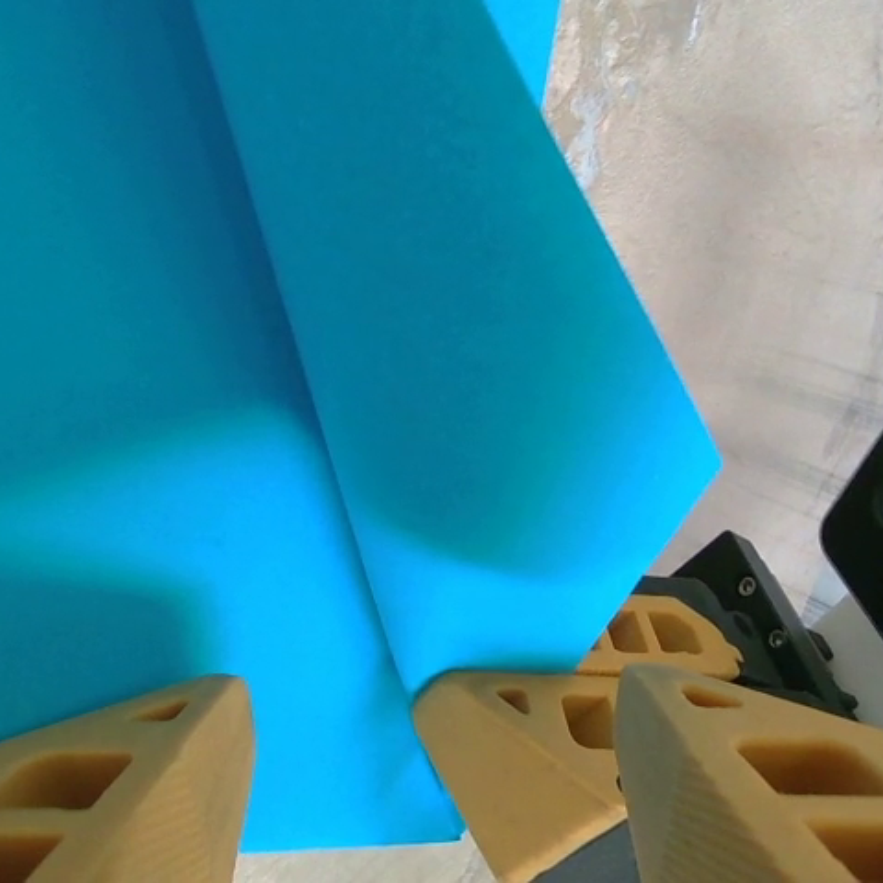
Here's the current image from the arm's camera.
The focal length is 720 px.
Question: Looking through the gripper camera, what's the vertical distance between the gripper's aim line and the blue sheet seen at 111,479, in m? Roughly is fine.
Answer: 0.03 metres up

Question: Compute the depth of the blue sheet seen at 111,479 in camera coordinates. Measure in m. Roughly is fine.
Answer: around 0.08 metres

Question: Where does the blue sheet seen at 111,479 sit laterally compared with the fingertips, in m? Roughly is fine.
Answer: 0.04 metres left

